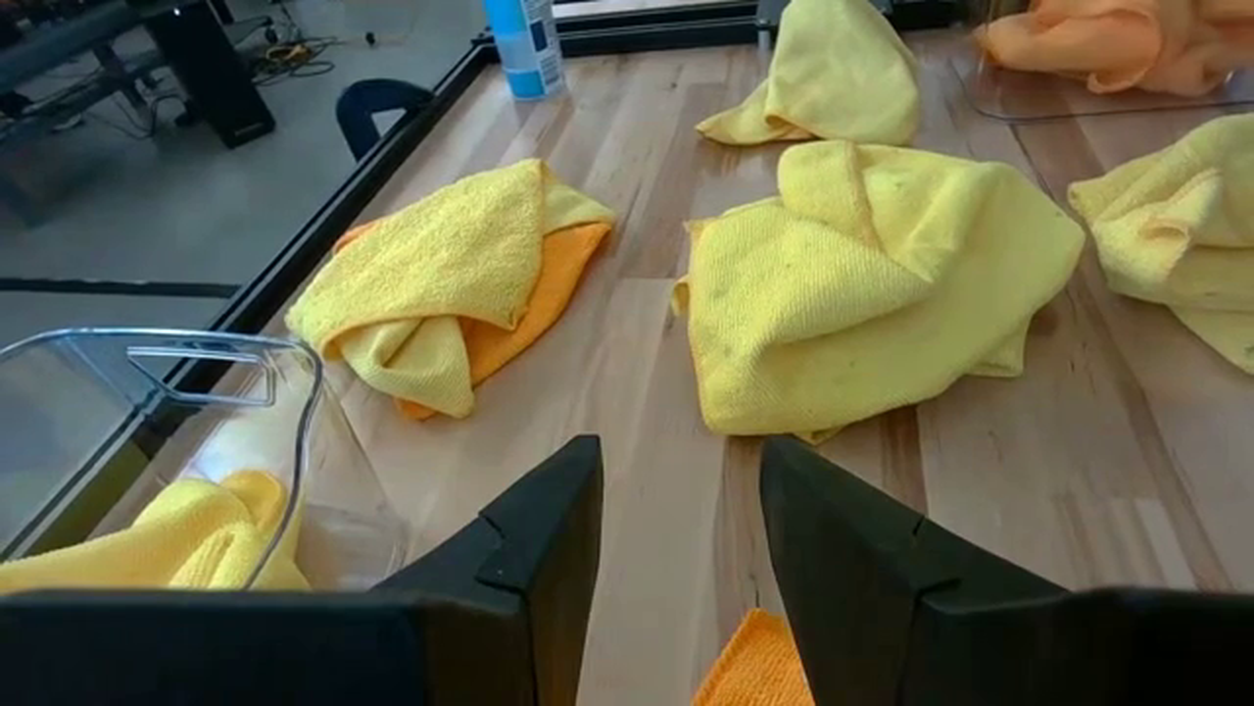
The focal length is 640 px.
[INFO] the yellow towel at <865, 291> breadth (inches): 8
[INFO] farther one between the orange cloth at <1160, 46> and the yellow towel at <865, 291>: orange cloth
